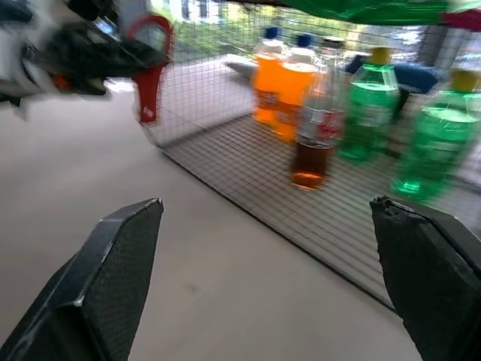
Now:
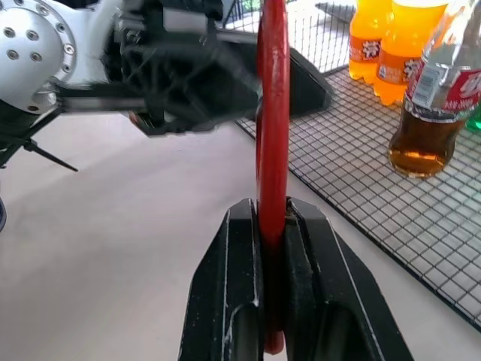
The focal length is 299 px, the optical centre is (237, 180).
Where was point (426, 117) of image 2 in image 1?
[307, 144]
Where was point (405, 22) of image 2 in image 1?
[292, 82]
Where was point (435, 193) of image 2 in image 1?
[318, 198]
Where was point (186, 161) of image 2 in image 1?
[116, 179]
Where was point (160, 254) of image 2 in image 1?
hidden
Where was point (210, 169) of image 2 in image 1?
[139, 186]
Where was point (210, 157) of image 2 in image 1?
[139, 176]
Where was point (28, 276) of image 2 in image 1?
out of view
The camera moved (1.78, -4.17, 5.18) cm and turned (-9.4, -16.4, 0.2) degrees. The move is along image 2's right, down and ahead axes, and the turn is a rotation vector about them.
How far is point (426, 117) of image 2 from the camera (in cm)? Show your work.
Same point in image 1: (307, 144)
Lens distortion: small
Without the rotation = (307, 144) rotated by (9.4, 16.4, -0.2) degrees = (411, 84)
Disparity in y = 84 - 117 = -33 px
Pixels from centre = 84 - 180 = -96 px
Depth = (focal length * move down - pixels from centre * move ahead) / disparity = (299 * (-4.17) - (-96) * 5.18) / (-33) = (-1246.83 - (-497.28)) / (-33) = -749.55 / (-33) = 22.7 cm
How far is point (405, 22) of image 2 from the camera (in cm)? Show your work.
Same point in image 1: (292, 82)
Lens distortion: small
Without the rotation = (292, 82) rotated by (9.4, 16.4, -0.2) degrees = (396, 9)
Disparity in y = 9 - 22 = -13 px
Pixels from centre = 9 - 180 = -171 px
Depth = (focal length * move down - pixels from centre * move ahead) / disparity = (299 * (-4.17) - (-171) * 5.18) / (-13) = (-1246.83 - (-885.78)) / (-13) = -361.05 / (-13) = 27.8 cm
